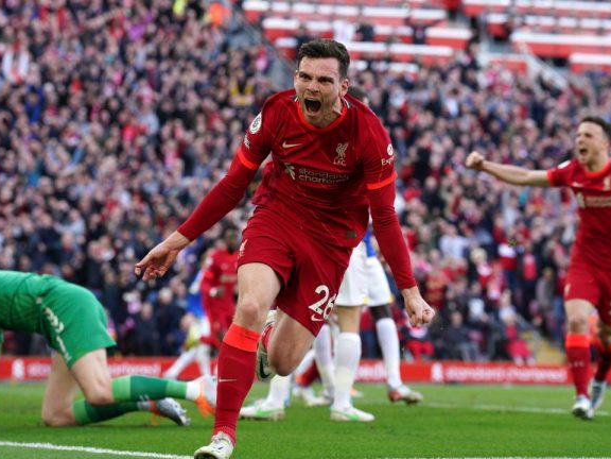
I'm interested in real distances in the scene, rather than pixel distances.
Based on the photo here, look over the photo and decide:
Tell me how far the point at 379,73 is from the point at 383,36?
5.88 metres

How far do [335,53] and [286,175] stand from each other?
92 centimetres

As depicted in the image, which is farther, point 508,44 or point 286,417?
point 508,44

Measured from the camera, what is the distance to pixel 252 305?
7.69 meters

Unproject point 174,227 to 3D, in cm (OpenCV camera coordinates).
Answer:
(-266, -3, 2492)

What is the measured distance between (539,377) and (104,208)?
377 inches

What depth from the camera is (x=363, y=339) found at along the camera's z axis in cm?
2443

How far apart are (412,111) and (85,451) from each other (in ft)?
79.3

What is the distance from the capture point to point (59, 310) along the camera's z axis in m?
10.5

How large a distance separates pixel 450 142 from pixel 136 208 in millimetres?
9441

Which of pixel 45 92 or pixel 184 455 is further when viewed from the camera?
pixel 45 92

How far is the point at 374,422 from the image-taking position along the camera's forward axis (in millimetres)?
12013

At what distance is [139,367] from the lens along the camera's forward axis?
22.6 metres

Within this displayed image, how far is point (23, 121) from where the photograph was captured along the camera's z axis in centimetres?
2564

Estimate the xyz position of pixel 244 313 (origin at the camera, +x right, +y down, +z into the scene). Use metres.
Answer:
(-0.38, 0.53, 7.70)

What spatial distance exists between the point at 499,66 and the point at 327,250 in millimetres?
30459

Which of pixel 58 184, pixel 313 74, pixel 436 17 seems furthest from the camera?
pixel 436 17

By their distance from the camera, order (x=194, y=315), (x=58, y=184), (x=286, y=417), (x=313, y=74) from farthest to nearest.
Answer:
1. (x=58, y=184)
2. (x=194, y=315)
3. (x=286, y=417)
4. (x=313, y=74)

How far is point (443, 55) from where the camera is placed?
39.4 metres

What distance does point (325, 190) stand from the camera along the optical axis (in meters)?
8.17

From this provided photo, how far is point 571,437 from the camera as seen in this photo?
416 inches

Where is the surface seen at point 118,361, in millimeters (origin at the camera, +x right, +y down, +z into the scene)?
(-3400, 2399, 22255)

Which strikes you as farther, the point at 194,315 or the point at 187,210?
the point at 187,210
